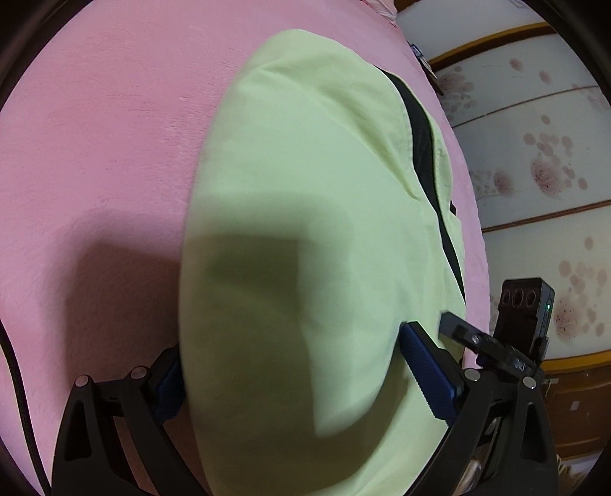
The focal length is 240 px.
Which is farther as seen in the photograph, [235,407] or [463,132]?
[463,132]

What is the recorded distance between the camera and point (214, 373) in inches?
2.97

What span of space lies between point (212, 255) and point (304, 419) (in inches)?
3.07

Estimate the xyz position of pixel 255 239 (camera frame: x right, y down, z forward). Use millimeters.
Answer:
(-18, -7, 84)

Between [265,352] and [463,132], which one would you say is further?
[463,132]

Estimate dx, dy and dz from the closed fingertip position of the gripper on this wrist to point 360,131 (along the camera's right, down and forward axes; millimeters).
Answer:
(36, -117, 1)

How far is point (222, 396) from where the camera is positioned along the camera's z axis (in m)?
0.07

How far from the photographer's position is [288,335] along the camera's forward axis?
0.279 feet

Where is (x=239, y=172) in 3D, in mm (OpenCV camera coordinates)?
(-26, -35, 87)

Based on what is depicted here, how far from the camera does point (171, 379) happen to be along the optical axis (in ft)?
0.22

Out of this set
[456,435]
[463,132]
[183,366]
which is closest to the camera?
[456,435]

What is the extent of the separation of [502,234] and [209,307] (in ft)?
4.76

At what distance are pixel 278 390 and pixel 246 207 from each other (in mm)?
72

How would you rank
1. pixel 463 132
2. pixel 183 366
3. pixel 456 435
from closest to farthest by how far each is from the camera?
pixel 456 435, pixel 183 366, pixel 463 132

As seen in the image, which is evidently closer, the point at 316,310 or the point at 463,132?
the point at 316,310

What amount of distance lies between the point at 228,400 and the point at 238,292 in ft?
0.14

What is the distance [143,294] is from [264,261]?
0.05m

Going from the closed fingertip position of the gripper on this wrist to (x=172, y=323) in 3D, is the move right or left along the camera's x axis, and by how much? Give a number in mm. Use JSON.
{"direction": "left", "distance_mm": 57}

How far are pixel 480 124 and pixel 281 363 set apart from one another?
1655 mm

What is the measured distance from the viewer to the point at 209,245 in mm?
80

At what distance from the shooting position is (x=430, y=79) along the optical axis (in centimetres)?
111.1

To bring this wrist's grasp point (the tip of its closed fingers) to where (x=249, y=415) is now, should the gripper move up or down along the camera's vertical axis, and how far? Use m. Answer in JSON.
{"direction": "down", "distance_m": 0.028}

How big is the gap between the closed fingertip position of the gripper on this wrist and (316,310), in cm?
4.5

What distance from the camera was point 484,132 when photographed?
3.141 feet

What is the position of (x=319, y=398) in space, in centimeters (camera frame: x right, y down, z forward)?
(0.6, 5.9, 8.7)

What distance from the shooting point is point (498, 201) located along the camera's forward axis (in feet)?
3.10

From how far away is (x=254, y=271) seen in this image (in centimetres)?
8.3
